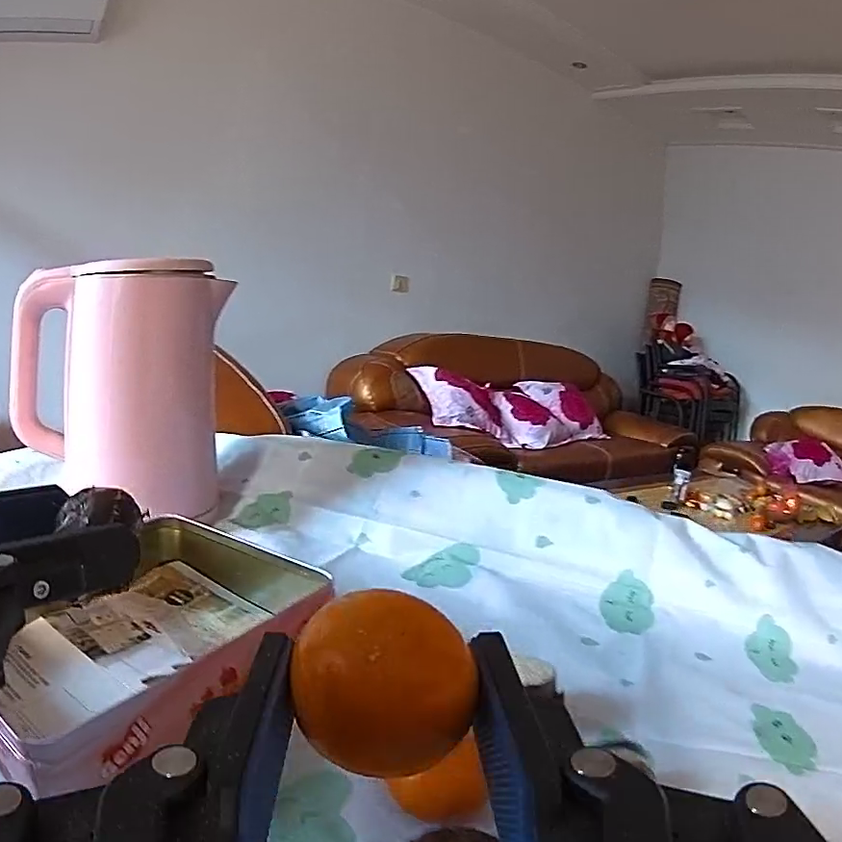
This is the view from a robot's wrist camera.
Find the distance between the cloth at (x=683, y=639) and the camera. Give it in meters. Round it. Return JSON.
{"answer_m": 0.37}

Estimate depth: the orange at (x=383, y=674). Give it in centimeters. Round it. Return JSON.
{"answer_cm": 9}

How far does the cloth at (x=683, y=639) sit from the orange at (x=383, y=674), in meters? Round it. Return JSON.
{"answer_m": 0.36}

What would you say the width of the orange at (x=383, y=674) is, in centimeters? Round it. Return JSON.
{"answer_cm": 3}

